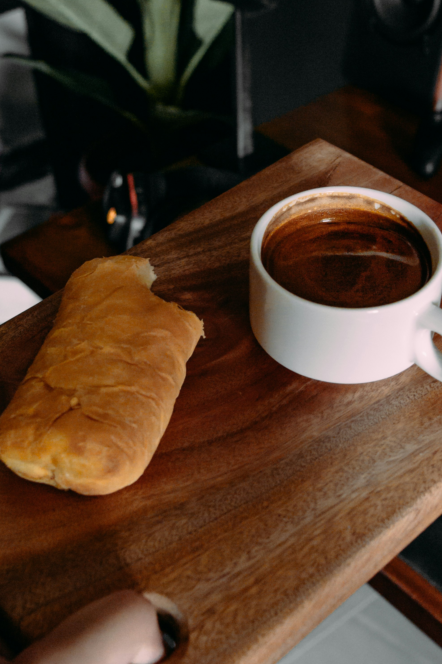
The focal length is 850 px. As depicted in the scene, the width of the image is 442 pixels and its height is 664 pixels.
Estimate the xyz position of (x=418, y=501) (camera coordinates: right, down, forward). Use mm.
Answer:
(131, 112, 580)

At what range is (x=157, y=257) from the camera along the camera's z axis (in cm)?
77

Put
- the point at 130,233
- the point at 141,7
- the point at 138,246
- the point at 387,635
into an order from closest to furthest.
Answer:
1. the point at 138,246
2. the point at 130,233
3. the point at 141,7
4. the point at 387,635

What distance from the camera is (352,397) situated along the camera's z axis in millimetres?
648

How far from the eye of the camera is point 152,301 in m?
0.68

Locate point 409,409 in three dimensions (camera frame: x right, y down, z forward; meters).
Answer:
(0.14, 0.06, 0.64)

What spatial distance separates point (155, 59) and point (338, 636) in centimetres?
108

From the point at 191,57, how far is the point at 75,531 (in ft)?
3.14

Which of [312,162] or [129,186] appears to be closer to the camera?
[312,162]

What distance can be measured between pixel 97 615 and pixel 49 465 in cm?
11

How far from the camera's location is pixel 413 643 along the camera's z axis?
1.62m

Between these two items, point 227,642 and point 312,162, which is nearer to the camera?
point 227,642

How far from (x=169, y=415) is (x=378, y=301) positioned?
0.17 metres

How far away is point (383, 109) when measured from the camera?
1244 mm

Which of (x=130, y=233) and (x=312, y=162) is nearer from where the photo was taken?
(x=312, y=162)

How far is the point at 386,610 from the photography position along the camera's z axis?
5.47ft

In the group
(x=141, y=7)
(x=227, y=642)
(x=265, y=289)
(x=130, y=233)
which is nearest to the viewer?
(x=227, y=642)

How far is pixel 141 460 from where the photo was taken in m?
0.58

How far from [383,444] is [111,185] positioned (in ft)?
1.97

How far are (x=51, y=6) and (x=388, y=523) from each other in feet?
2.95

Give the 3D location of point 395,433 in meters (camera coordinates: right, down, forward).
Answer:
(0.13, 0.07, 0.62)

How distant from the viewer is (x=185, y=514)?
22.7 inches

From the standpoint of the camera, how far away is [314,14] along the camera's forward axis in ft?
5.28
